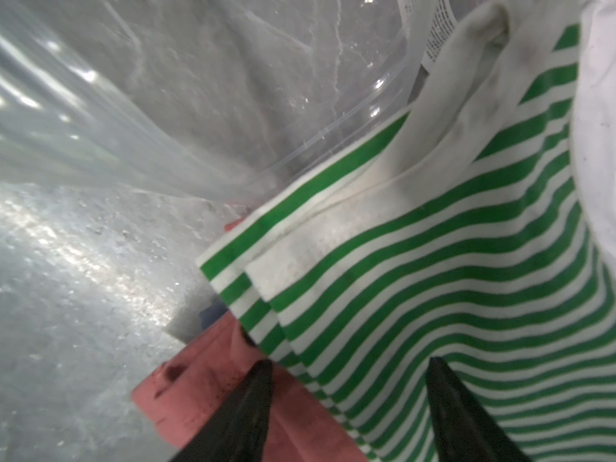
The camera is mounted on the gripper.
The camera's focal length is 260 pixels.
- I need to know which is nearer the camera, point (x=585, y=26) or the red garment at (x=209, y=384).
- Of point (x=585, y=26) and the red garment at (x=209, y=384), the shallower in depth is the red garment at (x=209, y=384).
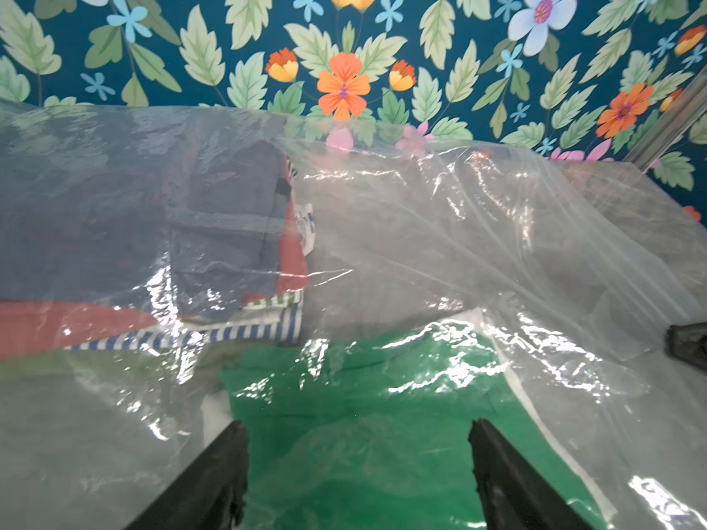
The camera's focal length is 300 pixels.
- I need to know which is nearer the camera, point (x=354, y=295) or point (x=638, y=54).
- Of point (x=354, y=295) and point (x=638, y=54), the shallower in depth is point (x=354, y=295).
